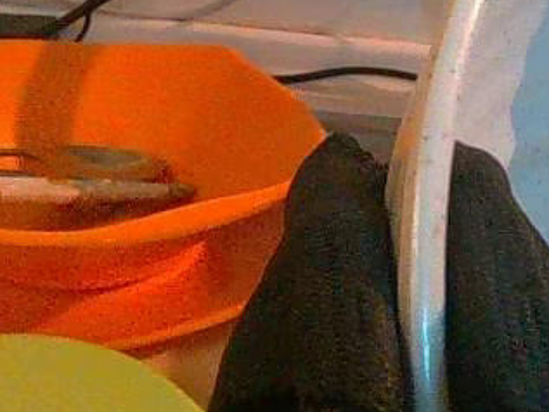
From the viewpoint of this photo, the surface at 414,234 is 0.066 m away.
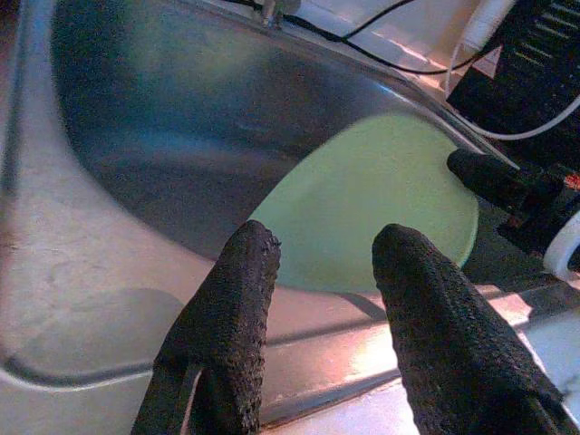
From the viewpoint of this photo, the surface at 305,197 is 0.312 m away.
